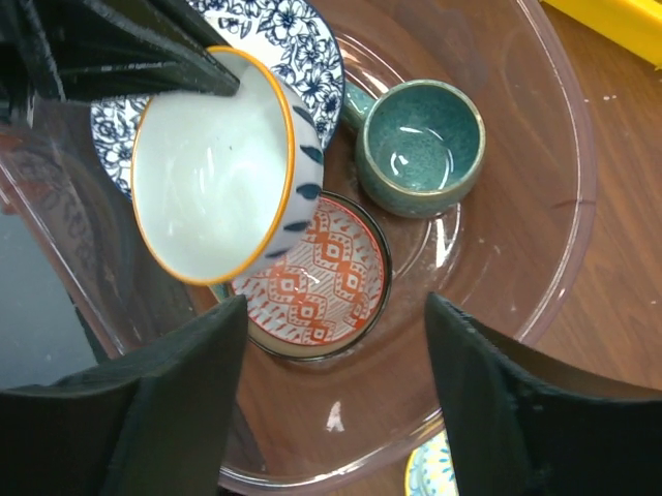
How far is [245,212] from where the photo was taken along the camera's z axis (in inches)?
9.33

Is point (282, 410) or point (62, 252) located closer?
point (62, 252)

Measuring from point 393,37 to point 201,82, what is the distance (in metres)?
0.234

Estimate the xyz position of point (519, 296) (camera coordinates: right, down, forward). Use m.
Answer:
(0.170, 0.039, 0.382)

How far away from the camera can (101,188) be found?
0.354 meters

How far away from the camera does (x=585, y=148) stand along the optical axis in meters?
0.228

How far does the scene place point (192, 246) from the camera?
0.223m

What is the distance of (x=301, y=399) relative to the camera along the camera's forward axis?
0.396 metres

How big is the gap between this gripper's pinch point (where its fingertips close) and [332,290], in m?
0.196

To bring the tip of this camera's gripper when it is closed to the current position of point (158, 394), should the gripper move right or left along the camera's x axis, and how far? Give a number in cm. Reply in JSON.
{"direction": "left", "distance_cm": 3.2}

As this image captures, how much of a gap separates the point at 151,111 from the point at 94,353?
0.301 m

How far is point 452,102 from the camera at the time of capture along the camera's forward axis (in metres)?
0.320

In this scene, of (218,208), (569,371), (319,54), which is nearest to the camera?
(569,371)

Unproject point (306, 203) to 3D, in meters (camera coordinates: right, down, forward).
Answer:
(-0.015, -0.023, 0.184)

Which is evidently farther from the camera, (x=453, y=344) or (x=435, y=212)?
(x=435, y=212)

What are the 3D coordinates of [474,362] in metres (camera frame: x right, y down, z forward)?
(0.031, 0.025, 0.094)

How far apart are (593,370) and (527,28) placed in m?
0.304

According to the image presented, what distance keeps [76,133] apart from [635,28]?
1.625 feet

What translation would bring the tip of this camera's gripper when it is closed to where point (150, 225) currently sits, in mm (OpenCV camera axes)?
(-101, -33, 71)

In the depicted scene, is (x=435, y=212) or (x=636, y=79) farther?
(x=636, y=79)

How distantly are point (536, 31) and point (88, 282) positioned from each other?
0.320 m

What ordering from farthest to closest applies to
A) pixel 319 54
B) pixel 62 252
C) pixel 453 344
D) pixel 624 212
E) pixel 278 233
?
1. pixel 624 212
2. pixel 319 54
3. pixel 62 252
4. pixel 278 233
5. pixel 453 344

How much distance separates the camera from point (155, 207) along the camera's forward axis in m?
0.225

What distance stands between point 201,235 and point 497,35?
22.7 cm

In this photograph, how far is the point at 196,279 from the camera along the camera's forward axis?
19.9 centimetres

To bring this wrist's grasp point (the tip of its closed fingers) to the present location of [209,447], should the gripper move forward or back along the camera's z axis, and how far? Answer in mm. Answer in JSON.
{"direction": "back", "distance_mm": 45}

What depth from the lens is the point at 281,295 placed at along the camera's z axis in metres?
0.346
